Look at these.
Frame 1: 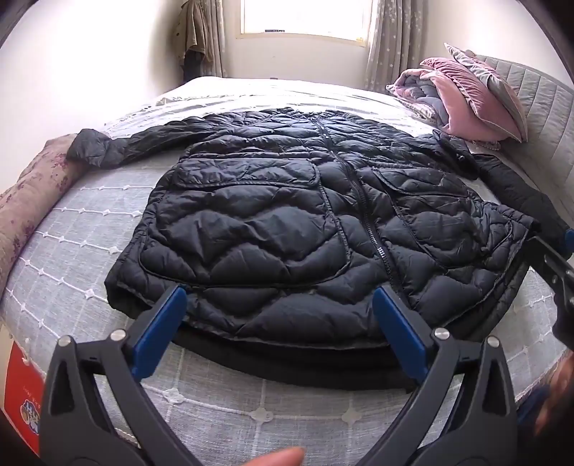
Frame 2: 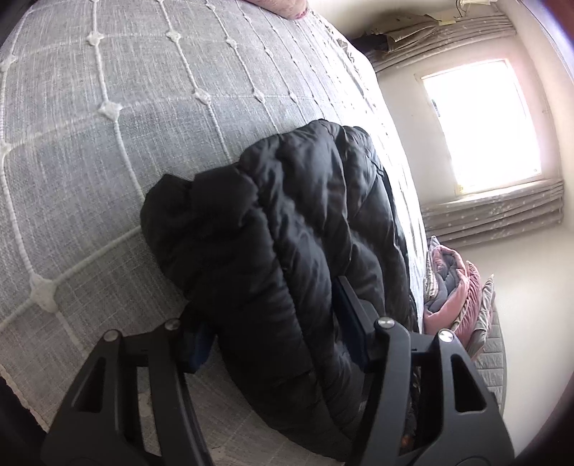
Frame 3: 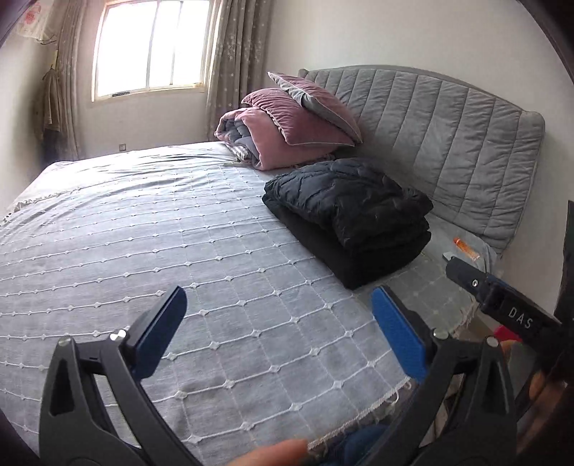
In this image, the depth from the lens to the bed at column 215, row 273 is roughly 0.411 m.
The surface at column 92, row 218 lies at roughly 0.505 m from the camera.
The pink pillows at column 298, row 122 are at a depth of 0.868 m.
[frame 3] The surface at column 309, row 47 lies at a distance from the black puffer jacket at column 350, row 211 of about 1.895 m.
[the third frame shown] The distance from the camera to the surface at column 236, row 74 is 1.951 m.
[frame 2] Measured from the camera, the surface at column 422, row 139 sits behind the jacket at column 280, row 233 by 1.749 m.
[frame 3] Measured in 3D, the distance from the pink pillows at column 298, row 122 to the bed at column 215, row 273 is 0.736 m.
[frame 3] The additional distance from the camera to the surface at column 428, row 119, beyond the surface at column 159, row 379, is 0.474 m.
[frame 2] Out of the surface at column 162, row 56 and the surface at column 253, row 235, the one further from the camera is the surface at column 162, row 56.
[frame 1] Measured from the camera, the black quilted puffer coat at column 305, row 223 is 0.230 m away.
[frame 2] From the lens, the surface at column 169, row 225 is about 0.079 m away.
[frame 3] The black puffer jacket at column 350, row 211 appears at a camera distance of 0.375 m.
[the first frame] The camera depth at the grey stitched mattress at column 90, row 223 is 0.272 m.
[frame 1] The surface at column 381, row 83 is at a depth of 1.762 m.
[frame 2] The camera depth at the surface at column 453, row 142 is 1.737 m.
